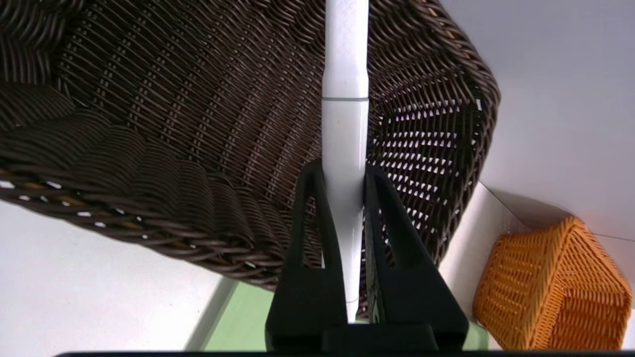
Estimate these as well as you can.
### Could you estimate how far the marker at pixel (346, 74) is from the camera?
11.0 centimeters

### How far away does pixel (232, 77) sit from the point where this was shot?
23.2 centimeters

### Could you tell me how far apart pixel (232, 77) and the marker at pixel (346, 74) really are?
14.6 centimeters

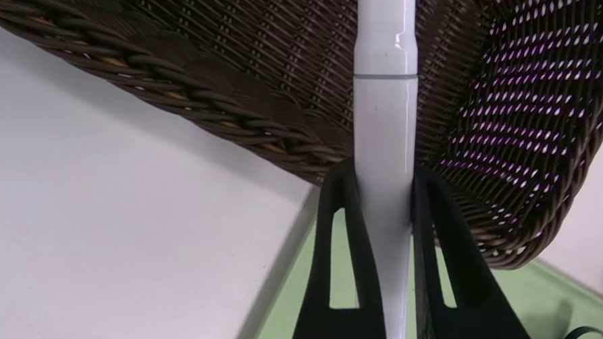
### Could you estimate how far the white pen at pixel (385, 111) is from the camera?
11.5 centimeters

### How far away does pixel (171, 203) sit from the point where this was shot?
26.6 centimeters

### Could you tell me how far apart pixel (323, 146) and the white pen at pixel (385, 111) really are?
6.6 centimeters

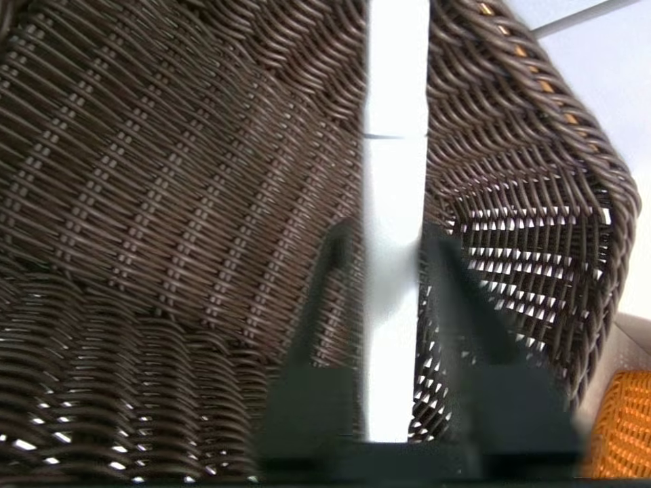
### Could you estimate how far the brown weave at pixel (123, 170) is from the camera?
18.4 centimeters

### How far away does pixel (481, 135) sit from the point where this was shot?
20.3 centimeters

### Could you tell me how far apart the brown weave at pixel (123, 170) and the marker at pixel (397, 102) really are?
12.5 centimeters

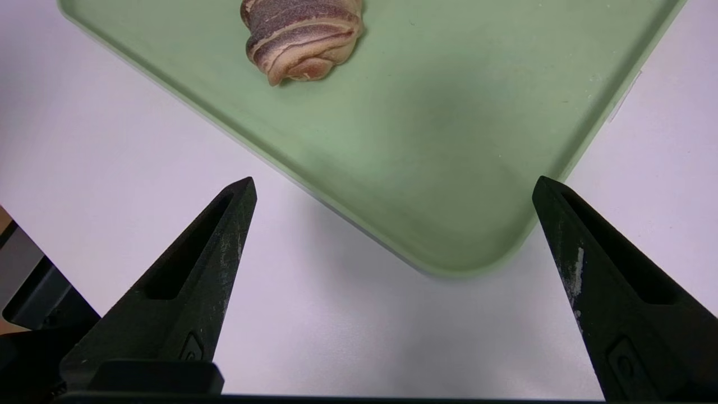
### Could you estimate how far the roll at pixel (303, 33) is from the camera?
18.4 centimeters

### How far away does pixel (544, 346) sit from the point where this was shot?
16.6 centimeters

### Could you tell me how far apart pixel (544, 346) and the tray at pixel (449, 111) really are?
12.5 centimeters

